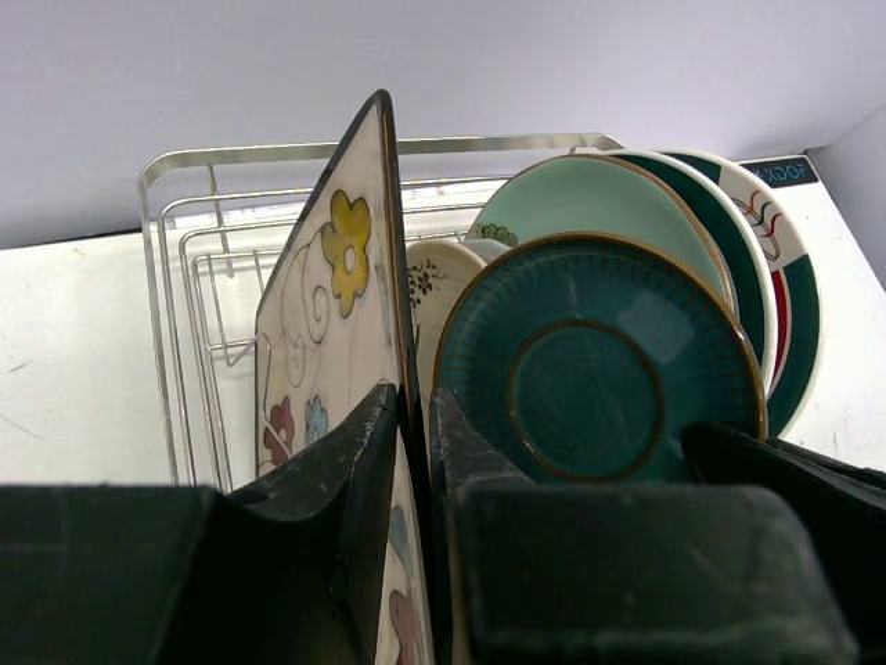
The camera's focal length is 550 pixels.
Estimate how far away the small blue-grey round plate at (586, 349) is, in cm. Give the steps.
True span ≈ 13.2 cm
Edges: (436, 357), (755, 357)
Apparent span = 755 - 436 = 319 px
Depth = focal length · true span / apparent span = 550 · 13.2 / 319 = 22.8 cm
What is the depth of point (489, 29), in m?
0.325
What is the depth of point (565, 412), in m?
0.225
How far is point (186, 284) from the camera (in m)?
0.370
